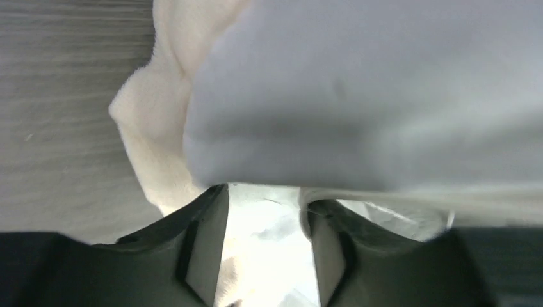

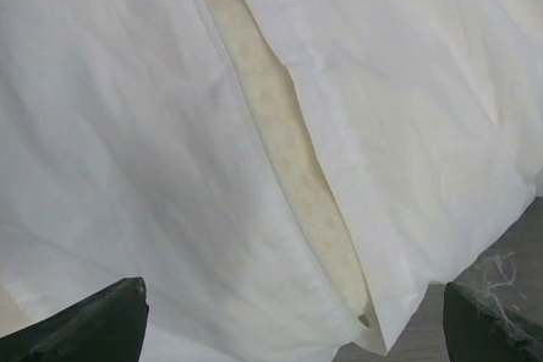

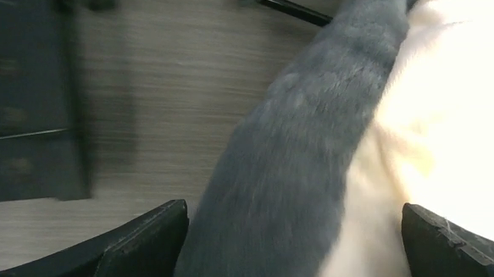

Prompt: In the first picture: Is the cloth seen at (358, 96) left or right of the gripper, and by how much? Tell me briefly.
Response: Roughly 5.3 cm to the right.

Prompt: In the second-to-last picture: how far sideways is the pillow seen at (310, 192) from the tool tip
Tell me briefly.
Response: 0.7 cm to the right.

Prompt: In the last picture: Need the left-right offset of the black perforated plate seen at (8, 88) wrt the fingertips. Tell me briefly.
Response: Should be 23.6 cm to the left.

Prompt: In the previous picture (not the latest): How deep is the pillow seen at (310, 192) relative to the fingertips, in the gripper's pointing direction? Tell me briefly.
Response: 11.8 cm in the pointing direction.

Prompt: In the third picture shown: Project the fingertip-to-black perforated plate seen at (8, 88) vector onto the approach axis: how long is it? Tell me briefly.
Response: Around 15.8 cm to go.

